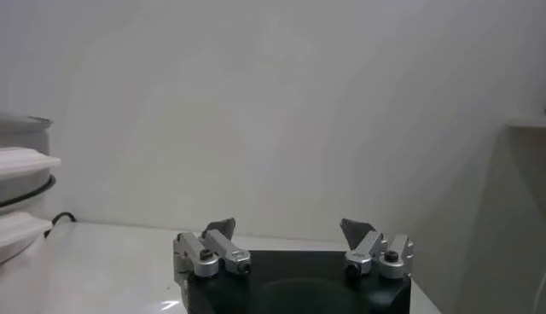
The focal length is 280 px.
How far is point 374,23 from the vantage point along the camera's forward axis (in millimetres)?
537

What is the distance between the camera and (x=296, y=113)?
55.9 cm

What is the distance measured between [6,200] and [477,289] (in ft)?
2.76

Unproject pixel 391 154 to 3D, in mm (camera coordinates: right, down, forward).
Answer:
(238, -7, 576)

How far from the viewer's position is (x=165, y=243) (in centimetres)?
52.4

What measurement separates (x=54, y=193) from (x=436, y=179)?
79.8 cm

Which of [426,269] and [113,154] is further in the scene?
[426,269]

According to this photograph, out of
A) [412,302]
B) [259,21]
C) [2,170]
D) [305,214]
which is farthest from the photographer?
[305,214]

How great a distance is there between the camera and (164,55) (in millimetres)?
542

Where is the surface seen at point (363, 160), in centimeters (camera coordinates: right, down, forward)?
(18.1, 0.5, 57.6)

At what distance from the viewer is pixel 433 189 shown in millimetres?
590

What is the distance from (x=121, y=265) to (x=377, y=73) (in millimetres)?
569

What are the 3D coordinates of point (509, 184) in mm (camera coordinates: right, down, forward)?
(499, 57, 591)

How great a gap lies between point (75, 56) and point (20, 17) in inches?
4.69

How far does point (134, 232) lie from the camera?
553mm

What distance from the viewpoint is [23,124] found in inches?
10.37

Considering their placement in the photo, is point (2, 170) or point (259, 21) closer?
point (2, 170)

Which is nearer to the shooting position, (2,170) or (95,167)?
(2,170)

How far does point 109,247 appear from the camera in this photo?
48.6cm

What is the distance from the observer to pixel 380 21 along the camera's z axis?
1.762 ft

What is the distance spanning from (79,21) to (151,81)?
175 millimetres

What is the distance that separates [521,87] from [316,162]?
0.44 m

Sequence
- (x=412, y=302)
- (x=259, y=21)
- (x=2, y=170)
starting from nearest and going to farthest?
1. (x=2, y=170)
2. (x=412, y=302)
3. (x=259, y=21)
